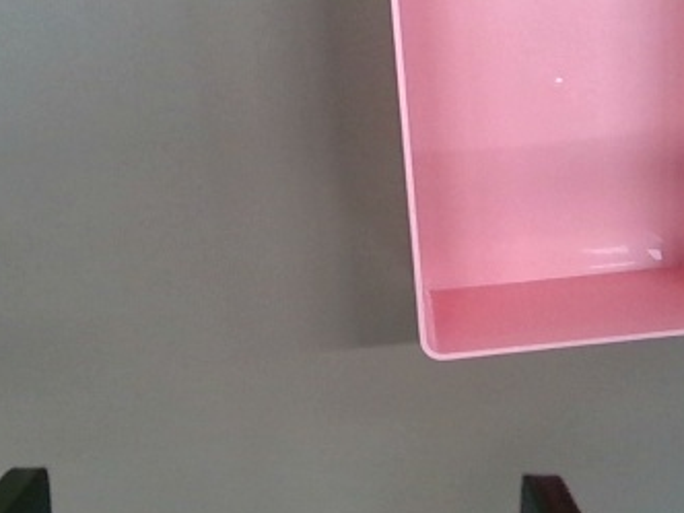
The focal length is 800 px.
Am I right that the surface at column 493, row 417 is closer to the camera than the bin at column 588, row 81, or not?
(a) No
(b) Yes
a
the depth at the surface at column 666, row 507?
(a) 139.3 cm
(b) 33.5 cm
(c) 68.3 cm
c
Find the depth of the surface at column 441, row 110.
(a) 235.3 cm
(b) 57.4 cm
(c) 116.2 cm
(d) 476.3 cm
b
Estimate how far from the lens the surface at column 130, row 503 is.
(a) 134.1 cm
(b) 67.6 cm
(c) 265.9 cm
b
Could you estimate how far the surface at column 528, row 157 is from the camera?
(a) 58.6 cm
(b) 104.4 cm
a
